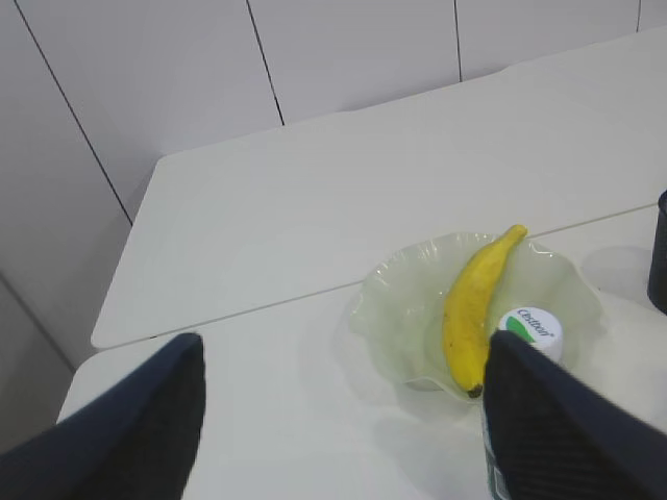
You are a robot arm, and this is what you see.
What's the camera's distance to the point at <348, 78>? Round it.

Looks like 105 centimeters.

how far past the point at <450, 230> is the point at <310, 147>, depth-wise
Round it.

The point at <310, 147> is farther by 31 centimeters.

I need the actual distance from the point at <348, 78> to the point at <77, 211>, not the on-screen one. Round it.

The distance is about 65 centimeters.

